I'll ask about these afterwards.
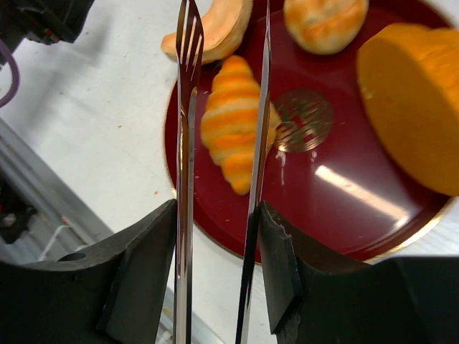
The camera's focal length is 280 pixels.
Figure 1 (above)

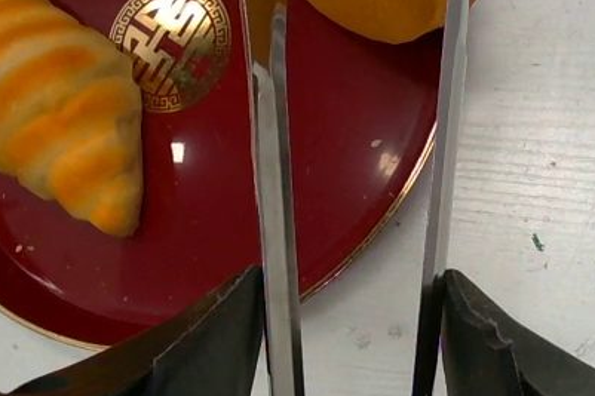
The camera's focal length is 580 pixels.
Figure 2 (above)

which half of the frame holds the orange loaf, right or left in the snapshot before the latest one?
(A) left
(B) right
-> (B)
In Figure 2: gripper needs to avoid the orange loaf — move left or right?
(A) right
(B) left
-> (A)
